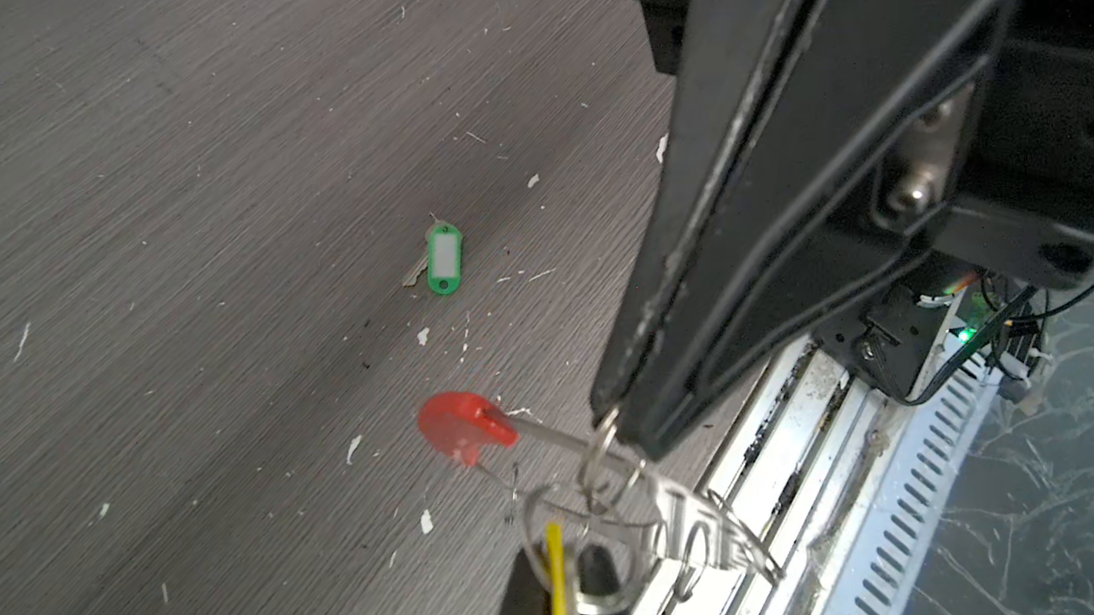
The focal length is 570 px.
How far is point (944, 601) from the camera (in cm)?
33.4
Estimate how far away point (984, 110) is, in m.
0.103
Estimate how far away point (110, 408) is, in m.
0.337
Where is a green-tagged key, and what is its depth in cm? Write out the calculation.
Position in the image: (444, 238)
Opposite edges: (444, 223), (444, 294)
Size in the image = 294 - 223 = 71 px
True size ≈ 4.8 cm
Depth = focal length · true size / size in the image = 570 · 4.8 / 71 = 38.5 cm
